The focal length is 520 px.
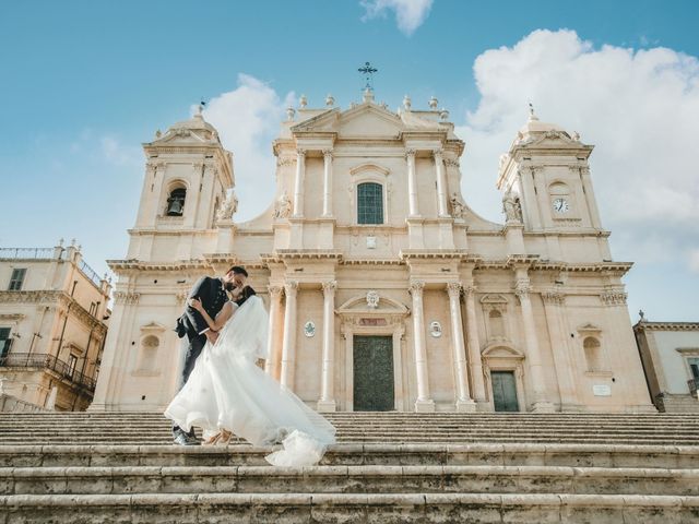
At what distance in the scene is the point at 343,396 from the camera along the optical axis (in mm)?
18828

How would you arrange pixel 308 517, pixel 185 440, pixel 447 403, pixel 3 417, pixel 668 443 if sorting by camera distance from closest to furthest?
pixel 308 517
pixel 185 440
pixel 668 443
pixel 3 417
pixel 447 403

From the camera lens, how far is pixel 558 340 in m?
19.9

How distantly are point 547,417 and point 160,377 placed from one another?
45.4 feet

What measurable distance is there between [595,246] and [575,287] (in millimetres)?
2312

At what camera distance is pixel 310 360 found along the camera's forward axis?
62.9ft

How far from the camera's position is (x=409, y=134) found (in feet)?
74.7

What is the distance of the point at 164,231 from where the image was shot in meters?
22.1

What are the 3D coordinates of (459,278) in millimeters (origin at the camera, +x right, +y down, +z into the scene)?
(4189, 646, 19828)

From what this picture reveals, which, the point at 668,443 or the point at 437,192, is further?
the point at 437,192

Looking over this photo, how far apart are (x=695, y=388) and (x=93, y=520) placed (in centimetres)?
2726

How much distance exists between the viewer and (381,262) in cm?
2027

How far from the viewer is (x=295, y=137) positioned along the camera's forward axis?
906 inches

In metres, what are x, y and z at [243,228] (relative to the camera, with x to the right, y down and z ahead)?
(-4.48, -1.40, 21.88)

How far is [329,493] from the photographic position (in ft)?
15.9

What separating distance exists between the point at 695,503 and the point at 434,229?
16526 mm

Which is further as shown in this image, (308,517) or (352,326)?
(352,326)

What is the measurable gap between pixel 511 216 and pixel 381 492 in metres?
18.6

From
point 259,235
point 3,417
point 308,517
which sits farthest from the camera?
point 259,235

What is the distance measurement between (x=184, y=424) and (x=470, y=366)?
48.7ft

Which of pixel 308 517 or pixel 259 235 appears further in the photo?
pixel 259 235

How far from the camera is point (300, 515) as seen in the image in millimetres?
4602

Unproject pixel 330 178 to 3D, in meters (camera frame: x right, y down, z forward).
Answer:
(-0.81, -3.55, 22.08)
